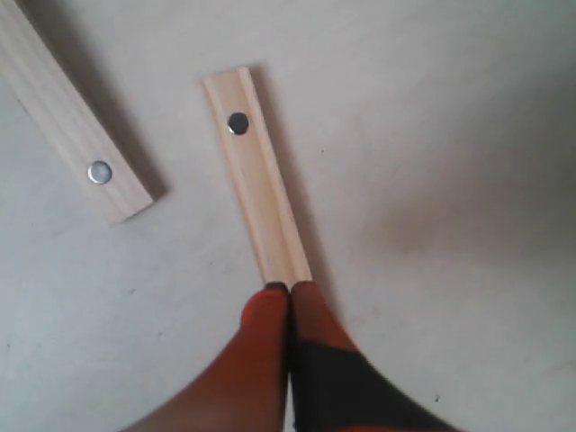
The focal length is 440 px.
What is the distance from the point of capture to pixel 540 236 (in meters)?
0.169

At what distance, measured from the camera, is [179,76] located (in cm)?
15.5

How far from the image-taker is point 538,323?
6.75 inches

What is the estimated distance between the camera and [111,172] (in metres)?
0.147

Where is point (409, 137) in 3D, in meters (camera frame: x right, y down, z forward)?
(0.045, -0.021, 0.162)

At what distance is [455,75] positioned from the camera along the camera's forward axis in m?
0.162

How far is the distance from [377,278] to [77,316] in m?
0.109

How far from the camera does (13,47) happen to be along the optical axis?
0.144m

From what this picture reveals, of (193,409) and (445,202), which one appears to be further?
(445,202)

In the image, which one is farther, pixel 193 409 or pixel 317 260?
pixel 317 260

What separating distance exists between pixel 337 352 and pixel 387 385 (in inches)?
0.49

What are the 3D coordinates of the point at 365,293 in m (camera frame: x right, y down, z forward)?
(0.030, 0.037, 0.166)

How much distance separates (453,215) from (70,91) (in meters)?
0.140

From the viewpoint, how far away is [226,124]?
153 millimetres

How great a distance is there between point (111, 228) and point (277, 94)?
0.076 metres

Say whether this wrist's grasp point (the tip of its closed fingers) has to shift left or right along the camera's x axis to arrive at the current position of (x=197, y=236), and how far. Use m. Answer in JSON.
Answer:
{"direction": "left", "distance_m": 0.034}

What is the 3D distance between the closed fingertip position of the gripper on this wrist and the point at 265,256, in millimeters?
40

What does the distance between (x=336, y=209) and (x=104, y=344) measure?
97 millimetres

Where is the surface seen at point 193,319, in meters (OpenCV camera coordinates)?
(-0.034, 0.045, 0.163)

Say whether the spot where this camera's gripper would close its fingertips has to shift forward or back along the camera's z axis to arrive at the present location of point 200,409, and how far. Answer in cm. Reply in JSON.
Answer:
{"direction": "back", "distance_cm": 5.6}

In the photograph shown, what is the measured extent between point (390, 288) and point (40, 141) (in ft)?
0.444

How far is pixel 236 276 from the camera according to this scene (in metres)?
0.162

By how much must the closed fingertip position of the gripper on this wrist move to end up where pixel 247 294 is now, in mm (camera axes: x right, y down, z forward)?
(-16, 4, 43)

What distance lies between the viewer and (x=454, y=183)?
0.541 ft
